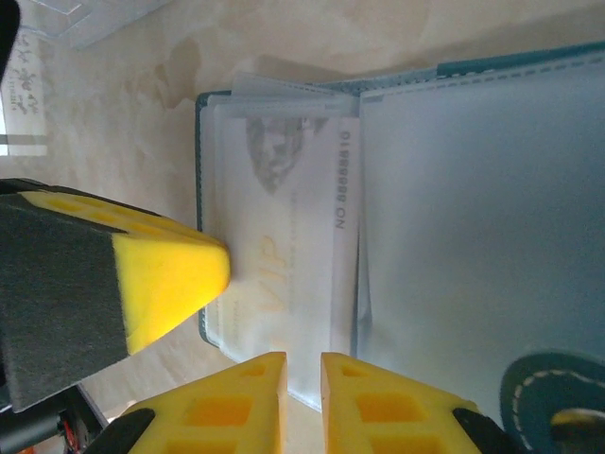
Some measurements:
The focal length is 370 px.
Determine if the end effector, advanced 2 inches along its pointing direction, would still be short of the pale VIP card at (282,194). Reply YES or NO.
NO.
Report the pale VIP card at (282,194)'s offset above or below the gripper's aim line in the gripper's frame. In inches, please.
1.3 inches up.
